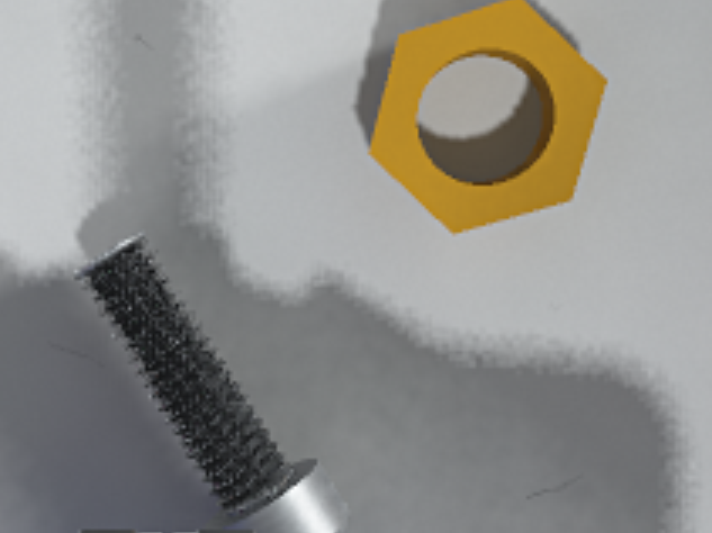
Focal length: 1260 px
[request] Report the point-to-point distance between the nut near 558,113 and pixel 690,349. Use a full sentence.
[reply] The distance separating the nut near 558,113 and pixel 690,349 is roughly 3.9 centimetres.
[request] i need the depth for the nut near 558,113
Use a full sentence.
[reply] The picture puts the nut near 558,113 at a depth of 16.2 centimetres.
[request] what is distance of the bolt near 217,416 to the camera
Use a full sentence.
[reply] The depth at the bolt near 217,416 is 16.8 centimetres.
[request] What's the camera's distance to pixel 609,352? Use a full sentence.
[reply] The depth of pixel 609,352 is 17.8 centimetres.
